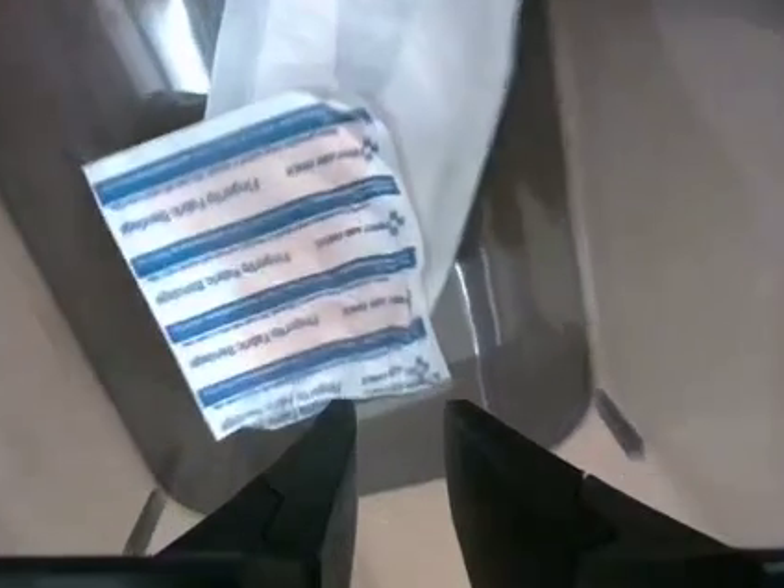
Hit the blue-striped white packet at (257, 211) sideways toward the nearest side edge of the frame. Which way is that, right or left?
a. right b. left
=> b. left
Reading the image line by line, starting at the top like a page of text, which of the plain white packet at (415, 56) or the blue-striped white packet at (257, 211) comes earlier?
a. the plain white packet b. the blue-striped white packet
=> a. the plain white packet
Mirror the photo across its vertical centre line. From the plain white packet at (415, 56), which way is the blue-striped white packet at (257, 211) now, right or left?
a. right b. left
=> a. right
